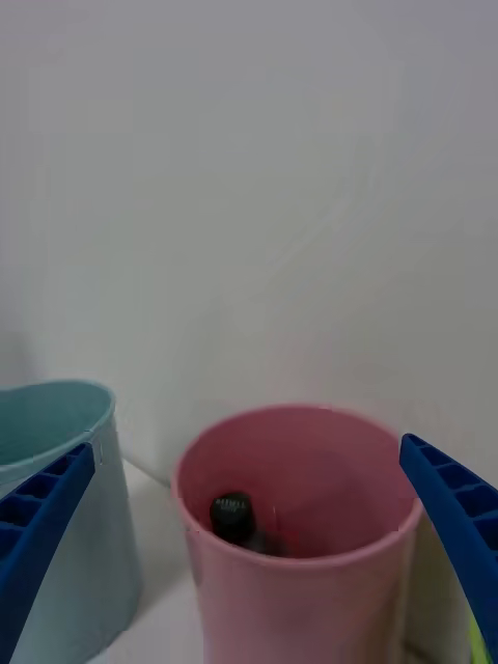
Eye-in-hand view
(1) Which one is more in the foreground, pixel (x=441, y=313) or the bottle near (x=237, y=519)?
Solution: pixel (x=441, y=313)
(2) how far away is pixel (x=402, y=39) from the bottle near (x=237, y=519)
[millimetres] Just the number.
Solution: 340
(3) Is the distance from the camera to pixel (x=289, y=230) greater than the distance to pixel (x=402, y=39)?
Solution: yes
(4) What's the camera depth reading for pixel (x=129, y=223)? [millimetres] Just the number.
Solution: 470
